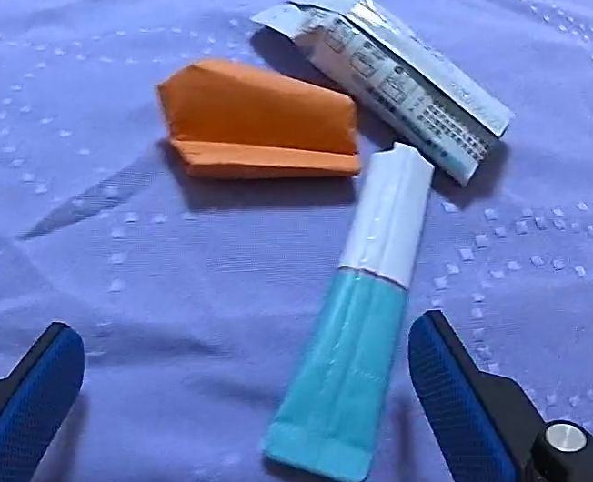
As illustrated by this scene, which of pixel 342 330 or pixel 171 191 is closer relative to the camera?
pixel 342 330

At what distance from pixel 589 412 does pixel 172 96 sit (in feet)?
0.48

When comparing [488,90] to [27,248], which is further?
[488,90]

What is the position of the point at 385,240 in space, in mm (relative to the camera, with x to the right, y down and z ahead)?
(22, 0, 141)

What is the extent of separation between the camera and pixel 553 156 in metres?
0.18

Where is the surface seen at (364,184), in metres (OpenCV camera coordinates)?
(0.020, -0.017, 0.165)

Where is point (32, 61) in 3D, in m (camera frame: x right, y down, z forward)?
(-0.095, -0.064, 0.178)

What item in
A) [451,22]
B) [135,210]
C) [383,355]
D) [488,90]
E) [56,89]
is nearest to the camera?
[383,355]

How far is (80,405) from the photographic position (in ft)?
0.39

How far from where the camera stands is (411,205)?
0.15 m

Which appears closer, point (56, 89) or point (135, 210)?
point (135, 210)

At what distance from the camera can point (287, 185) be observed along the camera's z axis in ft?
0.53

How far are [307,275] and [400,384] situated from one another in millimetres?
37

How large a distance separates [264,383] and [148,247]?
0.05m

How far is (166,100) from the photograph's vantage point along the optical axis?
15.4 centimetres

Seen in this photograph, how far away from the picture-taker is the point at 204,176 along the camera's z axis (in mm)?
153

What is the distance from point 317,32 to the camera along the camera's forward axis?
17.4 centimetres

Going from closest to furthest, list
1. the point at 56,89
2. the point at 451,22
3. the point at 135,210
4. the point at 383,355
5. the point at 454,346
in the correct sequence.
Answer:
the point at 454,346
the point at 383,355
the point at 135,210
the point at 56,89
the point at 451,22

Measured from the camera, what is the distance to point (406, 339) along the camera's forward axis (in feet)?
0.45

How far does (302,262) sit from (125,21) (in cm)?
12.1

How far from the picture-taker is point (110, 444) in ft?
0.38

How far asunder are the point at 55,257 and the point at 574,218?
0.516ft

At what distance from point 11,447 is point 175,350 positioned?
5.3 cm
